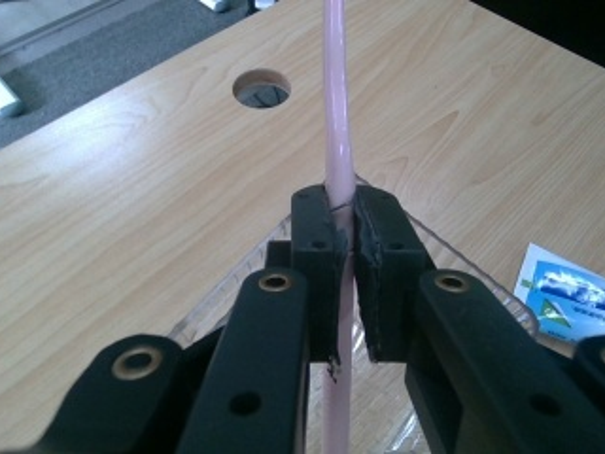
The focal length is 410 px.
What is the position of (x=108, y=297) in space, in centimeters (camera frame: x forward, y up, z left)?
(24.9, -4.3, 11.6)

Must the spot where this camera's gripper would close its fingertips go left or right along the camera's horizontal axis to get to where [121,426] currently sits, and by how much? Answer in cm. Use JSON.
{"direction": "left", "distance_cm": 3.5}

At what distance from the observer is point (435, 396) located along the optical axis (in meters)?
0.07

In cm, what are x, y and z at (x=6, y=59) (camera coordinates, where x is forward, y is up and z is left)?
(124.9, 50.2, 88.7)

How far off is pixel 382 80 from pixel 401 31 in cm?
7.5

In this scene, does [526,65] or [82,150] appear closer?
[82,150]

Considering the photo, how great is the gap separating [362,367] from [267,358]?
0.18 meters

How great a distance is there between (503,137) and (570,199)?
69 mm

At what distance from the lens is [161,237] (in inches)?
10.68

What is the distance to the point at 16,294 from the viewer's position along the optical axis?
0.25m

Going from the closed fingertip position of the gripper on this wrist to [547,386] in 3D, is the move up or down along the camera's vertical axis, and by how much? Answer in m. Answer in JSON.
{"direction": "down", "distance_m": 0.019}

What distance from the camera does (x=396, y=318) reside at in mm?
85

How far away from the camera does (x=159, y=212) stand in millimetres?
281

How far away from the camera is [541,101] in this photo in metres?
0.34

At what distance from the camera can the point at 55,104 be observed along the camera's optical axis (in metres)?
1.16

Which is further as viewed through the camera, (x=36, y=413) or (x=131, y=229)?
(x=131, y=229)

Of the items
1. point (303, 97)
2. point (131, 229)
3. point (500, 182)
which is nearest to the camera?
point (131, 229)

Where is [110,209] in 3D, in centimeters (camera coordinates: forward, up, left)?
(28.1, 1.2, 13.0)

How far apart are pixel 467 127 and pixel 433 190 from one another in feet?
0.24

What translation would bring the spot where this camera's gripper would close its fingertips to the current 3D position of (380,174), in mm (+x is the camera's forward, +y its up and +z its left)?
(189, 40, -45)

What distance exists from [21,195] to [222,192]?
0.14 metres

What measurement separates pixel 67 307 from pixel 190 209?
0.309ft

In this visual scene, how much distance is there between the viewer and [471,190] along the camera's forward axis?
29.5cm

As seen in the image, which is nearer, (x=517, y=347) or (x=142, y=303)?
(x=517, y=347)

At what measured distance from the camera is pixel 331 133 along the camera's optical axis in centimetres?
10.2

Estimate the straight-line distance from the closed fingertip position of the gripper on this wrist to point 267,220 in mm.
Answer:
172

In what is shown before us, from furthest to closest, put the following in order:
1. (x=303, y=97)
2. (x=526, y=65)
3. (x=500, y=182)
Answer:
(x=526, y=65)
(x=303, y=97)
(x=500, y=182)
